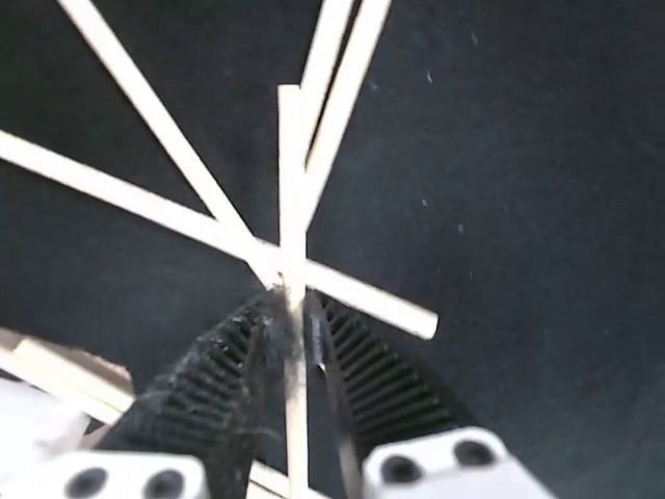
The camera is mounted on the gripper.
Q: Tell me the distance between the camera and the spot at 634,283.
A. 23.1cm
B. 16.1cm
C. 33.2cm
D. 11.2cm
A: B.
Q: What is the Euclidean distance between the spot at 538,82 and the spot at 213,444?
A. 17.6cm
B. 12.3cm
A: B.
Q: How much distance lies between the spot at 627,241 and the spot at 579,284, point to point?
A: 2.0cm
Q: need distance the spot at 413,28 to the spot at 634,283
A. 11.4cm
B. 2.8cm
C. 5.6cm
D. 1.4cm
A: A.
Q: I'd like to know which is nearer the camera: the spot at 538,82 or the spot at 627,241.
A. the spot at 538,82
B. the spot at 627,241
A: A.
